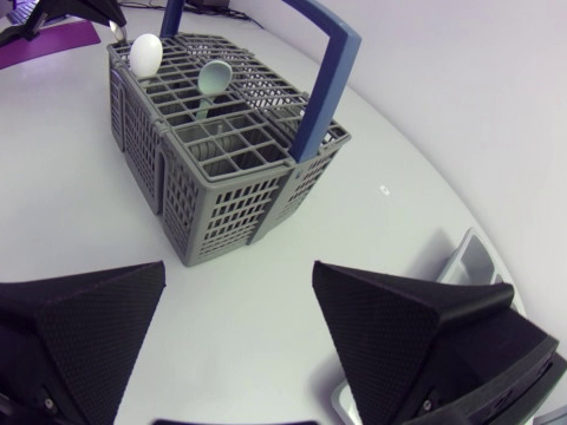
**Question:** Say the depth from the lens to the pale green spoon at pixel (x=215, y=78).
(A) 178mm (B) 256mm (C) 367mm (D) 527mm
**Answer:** (A)

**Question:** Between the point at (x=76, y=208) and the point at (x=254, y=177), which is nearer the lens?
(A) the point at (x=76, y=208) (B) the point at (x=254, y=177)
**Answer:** (B)

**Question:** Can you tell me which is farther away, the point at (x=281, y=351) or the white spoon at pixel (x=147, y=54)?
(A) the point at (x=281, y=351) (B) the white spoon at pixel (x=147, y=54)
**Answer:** (A)

